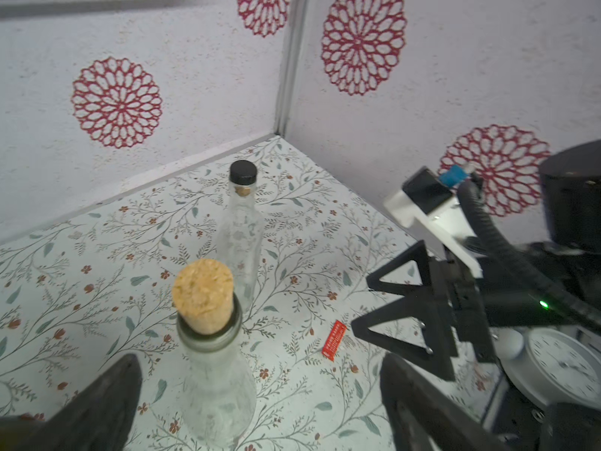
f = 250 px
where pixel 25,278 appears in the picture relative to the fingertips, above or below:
above
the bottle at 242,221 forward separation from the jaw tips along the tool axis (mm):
203
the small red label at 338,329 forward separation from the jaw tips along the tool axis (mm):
242
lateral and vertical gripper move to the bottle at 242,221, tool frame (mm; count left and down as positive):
+25, +45
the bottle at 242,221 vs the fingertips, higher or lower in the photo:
higher
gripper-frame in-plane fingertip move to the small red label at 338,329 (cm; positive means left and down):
-12.6, +25.8
